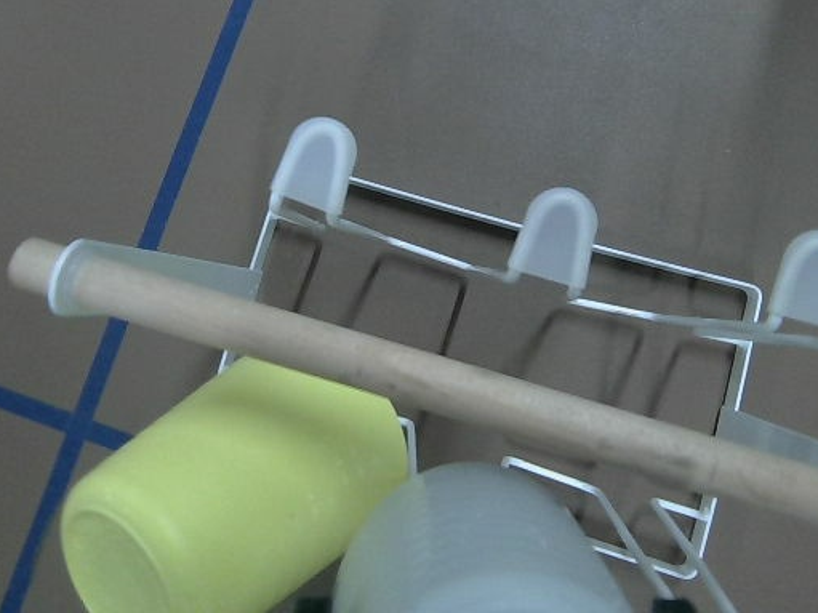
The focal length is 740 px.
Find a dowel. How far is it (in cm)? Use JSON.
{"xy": [562, 421], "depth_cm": 17.3}
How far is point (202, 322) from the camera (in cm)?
18.2
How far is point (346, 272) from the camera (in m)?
0.353
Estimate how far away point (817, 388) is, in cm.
33.8
